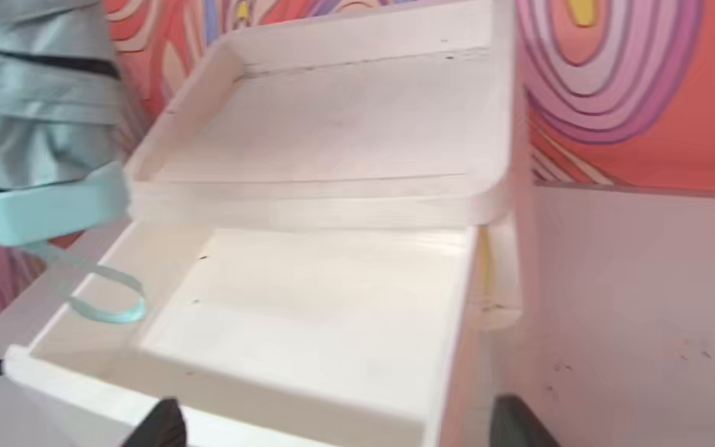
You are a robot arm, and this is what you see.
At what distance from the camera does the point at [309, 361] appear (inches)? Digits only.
13.5
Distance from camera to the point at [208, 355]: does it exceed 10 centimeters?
yes
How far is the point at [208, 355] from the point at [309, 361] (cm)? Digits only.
7.4
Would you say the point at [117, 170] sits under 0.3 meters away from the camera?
yes
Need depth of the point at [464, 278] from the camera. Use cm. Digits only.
27.0
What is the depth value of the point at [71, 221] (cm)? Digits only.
21.8
